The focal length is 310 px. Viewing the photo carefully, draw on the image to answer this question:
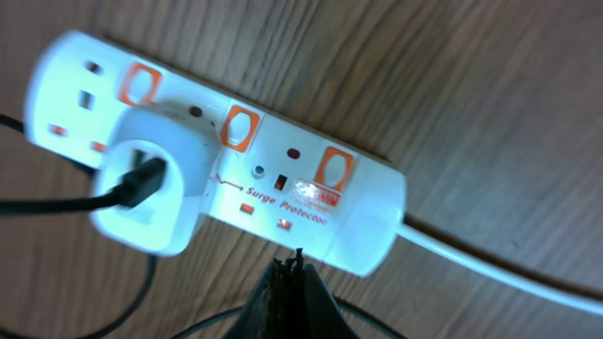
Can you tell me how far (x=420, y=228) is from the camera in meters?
0.20

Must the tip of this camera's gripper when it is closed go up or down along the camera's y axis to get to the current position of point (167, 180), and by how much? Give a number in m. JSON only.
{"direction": "up", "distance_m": 0.030}

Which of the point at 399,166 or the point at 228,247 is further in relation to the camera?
the point at 228,247

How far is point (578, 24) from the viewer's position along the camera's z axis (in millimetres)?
161

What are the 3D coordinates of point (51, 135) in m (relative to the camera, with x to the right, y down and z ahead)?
(-0.131, -0.017, 0.160)

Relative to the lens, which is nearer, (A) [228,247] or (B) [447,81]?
(B) [447,81]

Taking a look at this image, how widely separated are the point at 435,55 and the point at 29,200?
26.9cm

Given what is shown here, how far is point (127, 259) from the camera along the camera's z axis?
0.21 meters

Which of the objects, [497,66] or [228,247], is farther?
[228,247]

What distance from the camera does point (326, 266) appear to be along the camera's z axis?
207 millimetres

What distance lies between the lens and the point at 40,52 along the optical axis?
173mm

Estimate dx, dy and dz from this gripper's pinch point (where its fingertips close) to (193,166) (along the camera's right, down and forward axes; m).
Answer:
(-0.045, -0.036, 0.036)

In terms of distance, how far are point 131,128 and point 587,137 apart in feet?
0.80

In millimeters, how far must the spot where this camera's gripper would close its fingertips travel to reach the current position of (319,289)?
22

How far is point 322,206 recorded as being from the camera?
165 mm

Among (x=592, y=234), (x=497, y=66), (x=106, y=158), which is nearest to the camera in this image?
(x=106, y=158)

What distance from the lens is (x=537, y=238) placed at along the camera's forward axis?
0.640 feet

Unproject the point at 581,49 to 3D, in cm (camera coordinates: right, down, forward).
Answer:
(15.3, -6.4, 16.4)

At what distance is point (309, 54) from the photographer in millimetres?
168

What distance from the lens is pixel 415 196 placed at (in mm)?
189

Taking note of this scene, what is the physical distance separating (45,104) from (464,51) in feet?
0.73

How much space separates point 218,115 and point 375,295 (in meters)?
0.16

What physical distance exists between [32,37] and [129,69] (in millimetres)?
72

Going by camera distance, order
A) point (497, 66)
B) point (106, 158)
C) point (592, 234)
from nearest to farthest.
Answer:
point (106, 158)
point (497, 66)
point (592, 234)

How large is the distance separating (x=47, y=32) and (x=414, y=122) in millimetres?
214

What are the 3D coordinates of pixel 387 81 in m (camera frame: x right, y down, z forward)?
(0.050, -0.049, 0.171)

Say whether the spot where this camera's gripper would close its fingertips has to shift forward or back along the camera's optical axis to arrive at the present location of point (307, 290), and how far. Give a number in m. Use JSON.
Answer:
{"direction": "back", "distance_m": 0.022}
